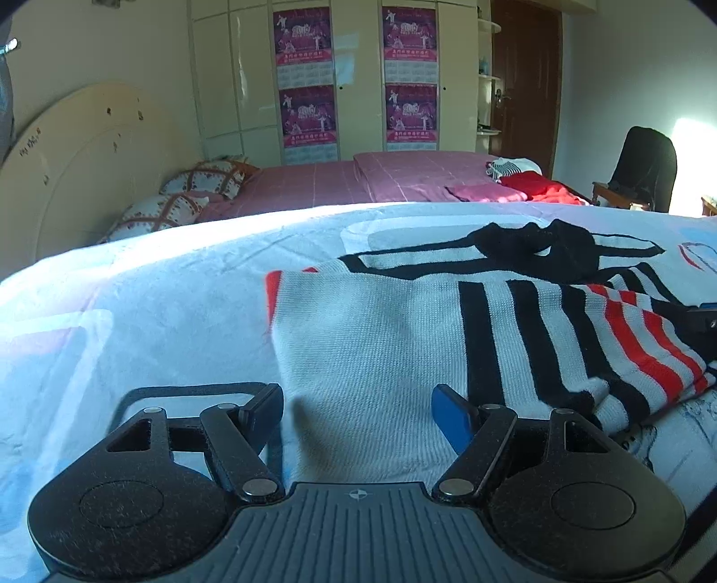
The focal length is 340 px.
whether the point at <457, 60> is farther from the viewer than the point at <637, 415> -> Yes
How much is the distance from the point at <637, 415> to the white bedsheet at pixel <134, 314>? Report lengths in meters. Roughly is fine. -> 0.35 meters
The point at <574, 94> — depth? Report lengths in meters. Roughly is fine. -> 2.34 meters
Is the white bedsheet at pixel <134, 314> in excess of 0.1 meters from the lens? -> Yes
I'm trying to figure out if the point at <105, 289> or the point at <578, 174> is closer to the camera. Which? -> The point at <105, 289>
Which one is less deep in the scene, the point at <449, 247> or the point at <540, 178>? -> The point at <449, 247>
